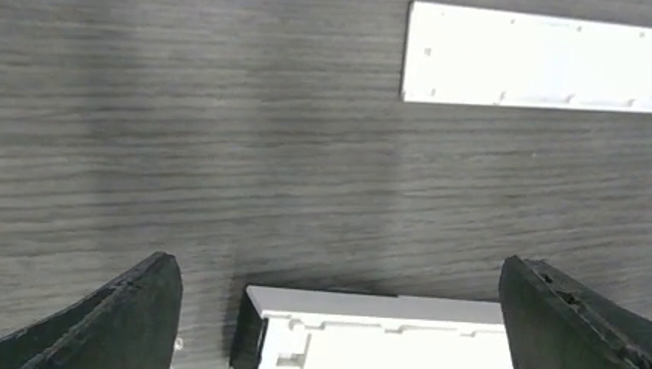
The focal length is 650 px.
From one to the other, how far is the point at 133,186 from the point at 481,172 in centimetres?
10.9

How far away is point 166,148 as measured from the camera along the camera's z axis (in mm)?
179

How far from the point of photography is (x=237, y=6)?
175mm

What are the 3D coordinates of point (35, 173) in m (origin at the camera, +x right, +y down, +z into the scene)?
(-0.074, -0.003, 0.170)

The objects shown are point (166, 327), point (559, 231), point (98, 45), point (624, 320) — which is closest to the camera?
point (624, 320)

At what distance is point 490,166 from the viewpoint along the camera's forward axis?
0.214 m

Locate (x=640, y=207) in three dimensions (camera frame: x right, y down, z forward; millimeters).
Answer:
(121, 9, 241)

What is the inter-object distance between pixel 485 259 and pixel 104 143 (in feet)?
0.424

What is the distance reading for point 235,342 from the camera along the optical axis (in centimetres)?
19.6

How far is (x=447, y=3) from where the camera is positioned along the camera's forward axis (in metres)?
0.194

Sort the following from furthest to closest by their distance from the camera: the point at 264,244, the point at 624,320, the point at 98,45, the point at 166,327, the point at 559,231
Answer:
the point at 559,231 → the point at 264,244 → the point at 98,45 → the point at 166,327 → the point at 624,320

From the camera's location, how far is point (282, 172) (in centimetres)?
19.2

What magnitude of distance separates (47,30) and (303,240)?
0.295 ft

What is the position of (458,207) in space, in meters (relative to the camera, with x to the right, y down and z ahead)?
(0.044, 0.008, 0.214)

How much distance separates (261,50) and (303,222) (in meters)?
0.052

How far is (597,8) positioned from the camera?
0.212m

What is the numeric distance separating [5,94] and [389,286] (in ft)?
0.408

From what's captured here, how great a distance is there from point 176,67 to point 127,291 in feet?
0.254

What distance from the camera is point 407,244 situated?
212 millimetres

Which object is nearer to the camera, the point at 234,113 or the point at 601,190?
the point at 234,113

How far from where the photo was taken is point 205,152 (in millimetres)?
183

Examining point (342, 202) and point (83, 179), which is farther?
point (342, 202)
